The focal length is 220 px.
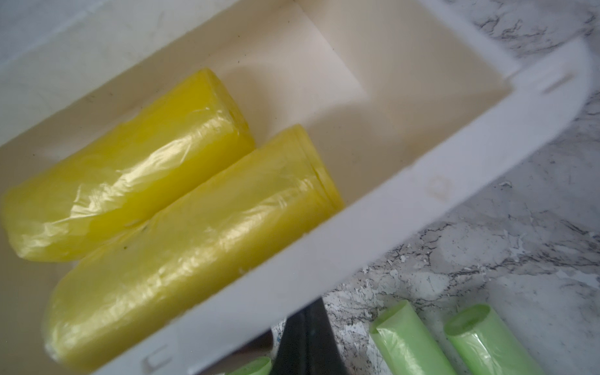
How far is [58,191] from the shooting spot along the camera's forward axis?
0.10 meters

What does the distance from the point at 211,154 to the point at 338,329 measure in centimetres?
23.5

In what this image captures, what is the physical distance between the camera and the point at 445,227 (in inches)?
9.91

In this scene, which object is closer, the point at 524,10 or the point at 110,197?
the point at 110,197

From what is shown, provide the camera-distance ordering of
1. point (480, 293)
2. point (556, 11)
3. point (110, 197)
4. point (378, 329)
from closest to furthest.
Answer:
point (110, 197) < point (378, 329) < point (480, 293) < point (556, 11)

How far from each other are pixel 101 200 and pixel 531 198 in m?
0.37

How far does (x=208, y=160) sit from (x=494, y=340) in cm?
25.7

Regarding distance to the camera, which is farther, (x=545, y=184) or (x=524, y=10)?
(x=524, y=10)

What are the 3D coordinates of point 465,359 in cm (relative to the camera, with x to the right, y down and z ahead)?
(14.2, 13.8, 19.0)

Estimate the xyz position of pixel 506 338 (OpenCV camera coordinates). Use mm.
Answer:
(174, 118, 185)

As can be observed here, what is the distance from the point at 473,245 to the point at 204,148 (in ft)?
0.93

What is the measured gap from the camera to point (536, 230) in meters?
0.23

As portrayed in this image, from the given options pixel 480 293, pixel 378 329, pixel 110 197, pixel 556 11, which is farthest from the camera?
pixel 556 11

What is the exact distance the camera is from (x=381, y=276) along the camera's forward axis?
25.3cm

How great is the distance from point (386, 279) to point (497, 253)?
118 millimetres

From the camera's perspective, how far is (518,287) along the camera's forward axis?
22.3 centimetres

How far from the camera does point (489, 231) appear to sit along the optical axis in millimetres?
241

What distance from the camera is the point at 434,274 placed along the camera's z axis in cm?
24.2

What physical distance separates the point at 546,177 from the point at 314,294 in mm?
325

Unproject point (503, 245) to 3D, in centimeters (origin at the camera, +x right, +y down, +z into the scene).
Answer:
(21.9, 5.8, 23.5)

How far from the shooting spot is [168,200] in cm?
10.4

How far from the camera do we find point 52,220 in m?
0.10

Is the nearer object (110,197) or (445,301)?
(110,197)
